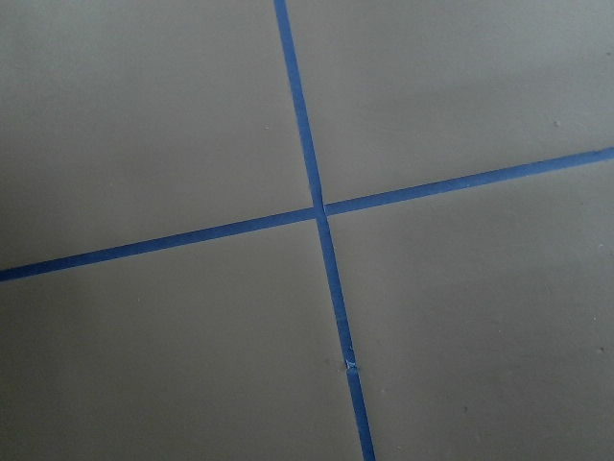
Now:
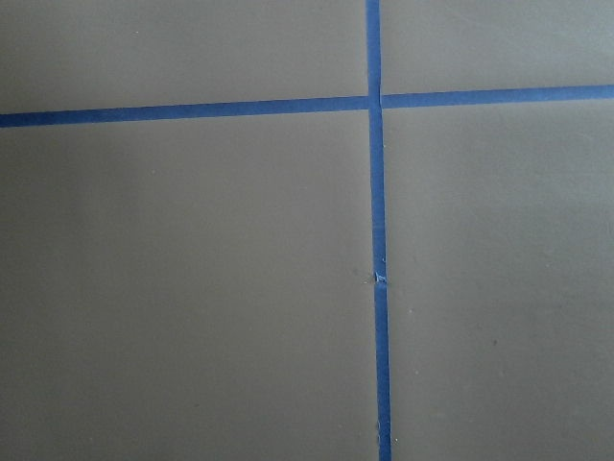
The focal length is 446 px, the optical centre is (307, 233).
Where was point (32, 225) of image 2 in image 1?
[39, 361]
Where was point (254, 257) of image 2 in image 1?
[236, 362]
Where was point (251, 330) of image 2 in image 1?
[243, 429]
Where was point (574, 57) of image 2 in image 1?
[485, 146]
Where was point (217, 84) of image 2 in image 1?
[183, 217]
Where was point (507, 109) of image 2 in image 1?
[436, 200]
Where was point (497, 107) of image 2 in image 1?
[426, 199]
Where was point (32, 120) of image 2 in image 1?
[30, 271]
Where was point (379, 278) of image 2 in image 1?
[349, 364]
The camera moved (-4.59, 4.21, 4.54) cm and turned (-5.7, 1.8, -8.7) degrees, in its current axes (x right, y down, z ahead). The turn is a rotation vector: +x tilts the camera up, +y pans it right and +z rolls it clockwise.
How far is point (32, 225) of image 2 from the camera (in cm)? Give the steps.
In image 1: (39, 361)
Lens distortion: small
Corrected for the turn = (39, 361) rotated by (5.7, -1.8, 8.7) degrees = (12, 274)
Disparity in y = 274 - 225 = 49 px
Pixels from centre = 274 - 233 = 41 px
Depth = (focal length * move down - pixels from centre * move ahead) / disparity = (446 * 4.21 - 41 * 4.54) / 49 = (1877.66 - 186.14) / 49 = 1691.52 / 49 = 34.5 cm
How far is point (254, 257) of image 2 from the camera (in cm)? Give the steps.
In image 1: (236, 362)
Lens distortion: small
Corrected for the turn = (236, 362) rotated by (5.7, -1.8, 8.7) degrees = (208, 303)
Disparity in x = 208 - 254 = -46 px
Pixels from centre = 208 - 307 = -99 px
Depth = (focal length * move right - pixels from centre * move ahead) / disparity = (446 * (-4.59) - (-99) * 4.54) / (-46) = (-2047.14 - (-449.46)) / (-46) = -1597.68 / (-46) = 34.7 cm
